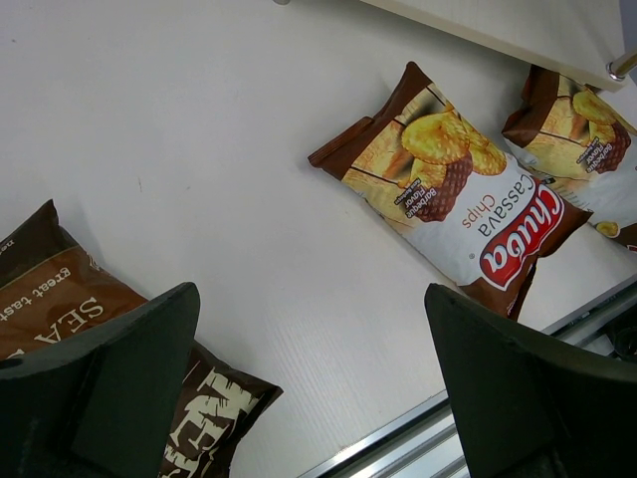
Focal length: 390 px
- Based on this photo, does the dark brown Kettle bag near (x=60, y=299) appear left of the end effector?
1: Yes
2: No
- 1
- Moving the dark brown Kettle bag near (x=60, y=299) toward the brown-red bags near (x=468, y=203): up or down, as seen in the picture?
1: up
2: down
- 1
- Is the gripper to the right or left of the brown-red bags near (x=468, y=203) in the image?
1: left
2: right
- 1
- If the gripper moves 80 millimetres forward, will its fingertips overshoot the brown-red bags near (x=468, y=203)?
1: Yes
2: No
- 2
